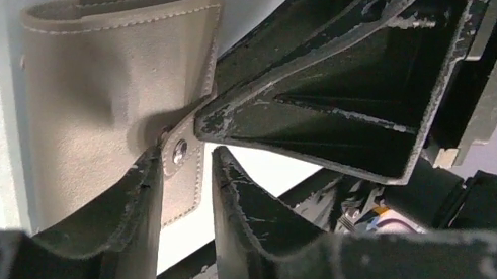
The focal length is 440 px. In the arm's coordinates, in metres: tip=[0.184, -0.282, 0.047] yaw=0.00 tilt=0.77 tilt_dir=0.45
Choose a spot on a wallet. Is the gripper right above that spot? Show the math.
Wallet: pixel (120, 52)
Where the gripper would land: (148, 128)
Gap right in the picture ≈ -0.008 m
Gap up in the picture ≈ 0.034 m
Picture right, in the arm's axes = (cos(yaw), sin(yaw)) = (cos(0.00), sin(0.00)) = (1.000, 0.000)
Picture up, in the arm's axes = (-sin(yaw), cos(yaw)) = (0.000, 1.000)
Move = gap right * picture right + gap up * picture up = -0.008 * (1.000, 0.000) + 0.034 * (0.000, 1.000) = (-0.008, 0.034) m
Target = tip + move = (0.184, -0.282) + (-0.008, 0.034) = (0.176, -0.248) m
Length of the move = sqrt((-0.008)^2 + 0.034^2) = 0.035 m
Lined up (within 0.02 m)? 0.035 >= 0.02, so no
